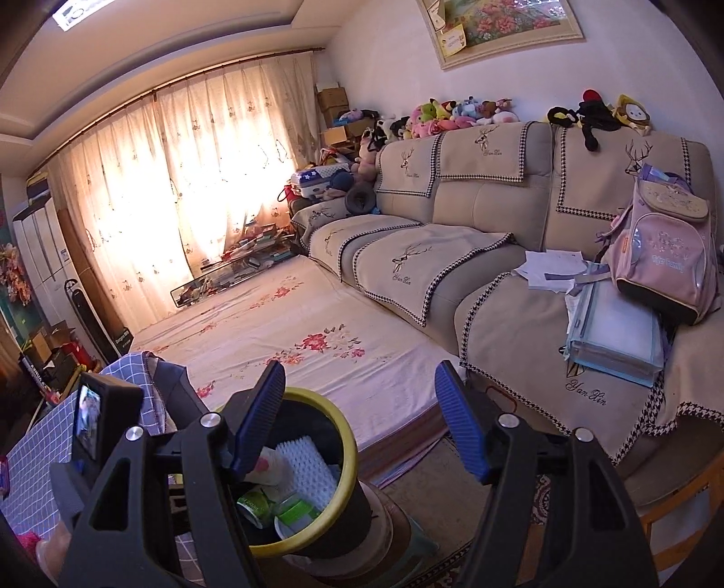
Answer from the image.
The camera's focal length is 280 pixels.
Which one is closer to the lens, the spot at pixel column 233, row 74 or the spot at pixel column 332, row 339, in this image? the spot at pixel column 332, row 339
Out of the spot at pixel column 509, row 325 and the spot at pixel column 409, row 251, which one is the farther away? the spot at pixel column 409, row 251
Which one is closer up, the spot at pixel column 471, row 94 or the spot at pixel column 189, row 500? the spot at pixel column 189, row 500
